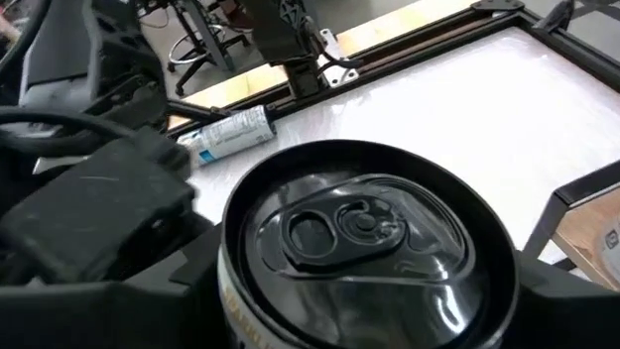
Operator: In this image, is the surface at (578, 44) over 1 meter away from the camera?
Robot: no
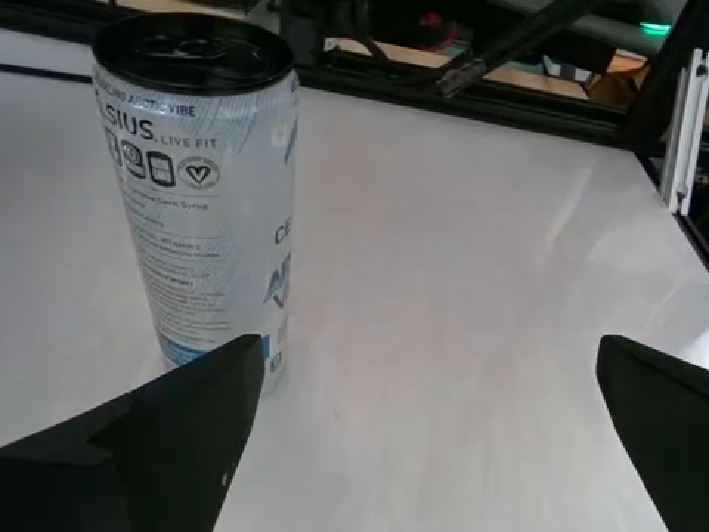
Operator: In this image, is the surface at (560, 413) over 0.5 meters away from the camera?
Robot: no
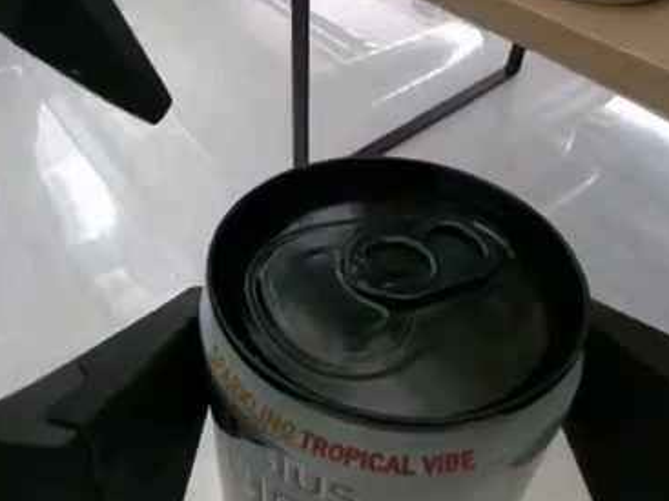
Operator: In this image, is the surface at (274, 392) over 0.06 meters away from the camera?
Robot: yes
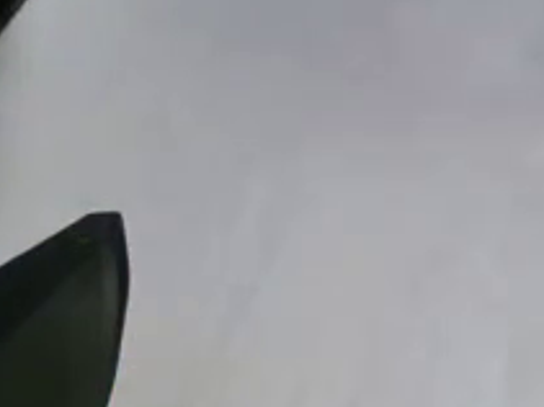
Operator: In this image, is the surface at (473, 189) over 1 meter away from the camera?
Robot: no
